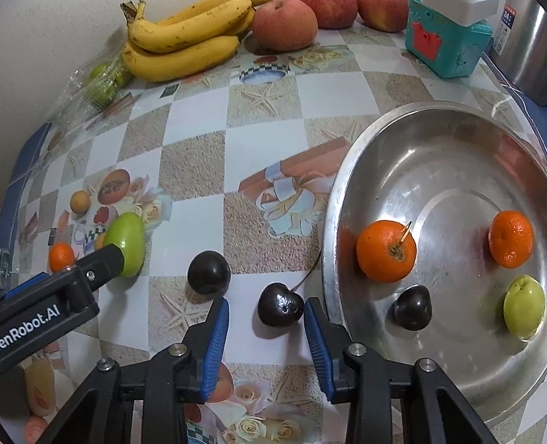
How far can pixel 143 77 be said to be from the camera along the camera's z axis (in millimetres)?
242

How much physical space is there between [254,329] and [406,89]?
24.5 cm

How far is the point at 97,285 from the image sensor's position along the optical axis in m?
0.10

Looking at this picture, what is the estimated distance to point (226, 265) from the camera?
149mm

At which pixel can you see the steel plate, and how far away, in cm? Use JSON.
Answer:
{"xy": [463, 148], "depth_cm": 14.8}

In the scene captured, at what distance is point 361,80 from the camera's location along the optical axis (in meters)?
0.19

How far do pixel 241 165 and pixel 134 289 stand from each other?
0.441ft

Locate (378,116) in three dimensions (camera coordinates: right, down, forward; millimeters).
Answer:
(88, -90, 177)

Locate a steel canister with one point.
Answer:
[534,37]

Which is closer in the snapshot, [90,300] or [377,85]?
[90,300]

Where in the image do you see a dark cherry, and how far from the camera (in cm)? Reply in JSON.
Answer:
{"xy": [279, 304], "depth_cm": 13.2}

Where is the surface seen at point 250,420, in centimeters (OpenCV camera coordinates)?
(-1.4, 13.4, 12.5)

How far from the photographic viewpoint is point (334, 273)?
118 millimetres

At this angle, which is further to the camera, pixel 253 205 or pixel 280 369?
pixel 253 205

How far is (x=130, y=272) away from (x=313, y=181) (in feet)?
0.50

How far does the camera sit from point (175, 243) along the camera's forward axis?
0.18m

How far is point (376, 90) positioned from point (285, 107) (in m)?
0.09

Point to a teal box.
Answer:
[447, 45]

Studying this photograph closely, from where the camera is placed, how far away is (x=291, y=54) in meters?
0.22

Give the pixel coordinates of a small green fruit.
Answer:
(523,306)

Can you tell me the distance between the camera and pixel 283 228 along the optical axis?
164 millimetres

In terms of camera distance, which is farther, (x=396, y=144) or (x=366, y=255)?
(x=396, y=144)
